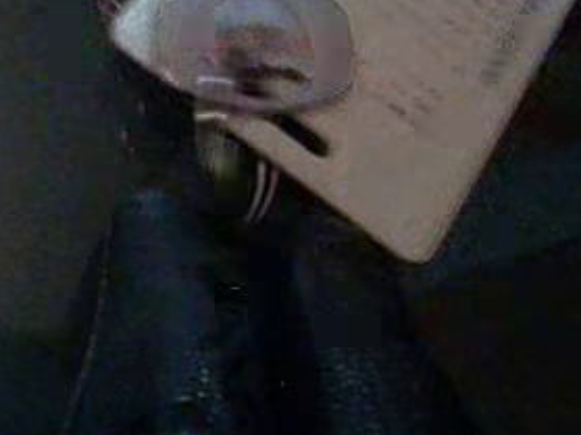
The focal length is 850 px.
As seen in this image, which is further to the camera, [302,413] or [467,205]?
[467,205]

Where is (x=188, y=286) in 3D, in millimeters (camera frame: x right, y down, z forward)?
(-9, 6, 74)

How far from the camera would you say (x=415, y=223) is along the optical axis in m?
0.116

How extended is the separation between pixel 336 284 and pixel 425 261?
37 mm

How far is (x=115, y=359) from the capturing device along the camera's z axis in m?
0.067

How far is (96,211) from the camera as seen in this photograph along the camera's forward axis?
0.109 m

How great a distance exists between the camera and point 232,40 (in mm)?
107

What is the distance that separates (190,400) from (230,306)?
0.043ft

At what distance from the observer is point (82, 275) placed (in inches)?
4.23

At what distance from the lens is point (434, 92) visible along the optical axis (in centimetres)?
12.3

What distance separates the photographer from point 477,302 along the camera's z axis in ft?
0.408

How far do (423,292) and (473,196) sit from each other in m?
0.017

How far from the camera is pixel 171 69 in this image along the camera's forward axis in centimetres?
10.5

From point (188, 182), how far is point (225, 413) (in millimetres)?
55

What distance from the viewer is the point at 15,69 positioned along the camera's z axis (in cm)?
11.1

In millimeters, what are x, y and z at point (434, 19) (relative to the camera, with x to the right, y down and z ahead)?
(21, -29, 126)

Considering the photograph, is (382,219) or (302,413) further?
(382,219)

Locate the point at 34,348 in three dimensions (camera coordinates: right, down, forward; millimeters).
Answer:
(-32, 17, 104)

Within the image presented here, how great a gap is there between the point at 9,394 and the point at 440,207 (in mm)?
62
